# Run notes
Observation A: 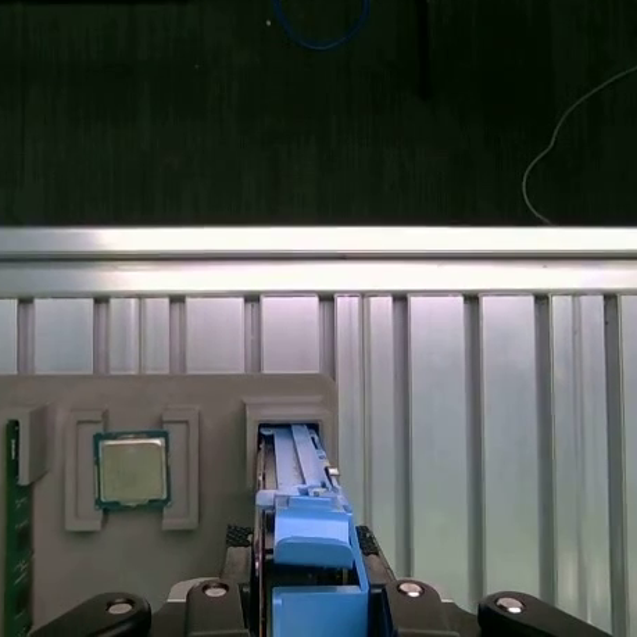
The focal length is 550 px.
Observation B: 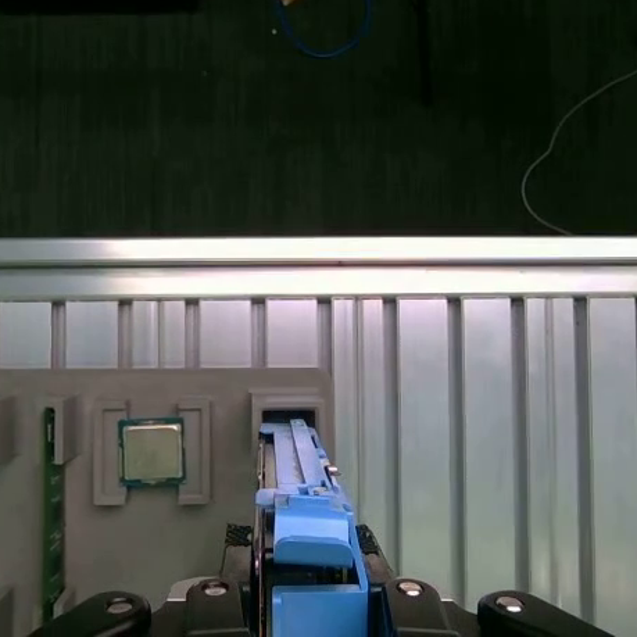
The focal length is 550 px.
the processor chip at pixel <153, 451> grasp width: 0.036 meters
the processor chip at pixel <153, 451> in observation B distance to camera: 0.302 meters
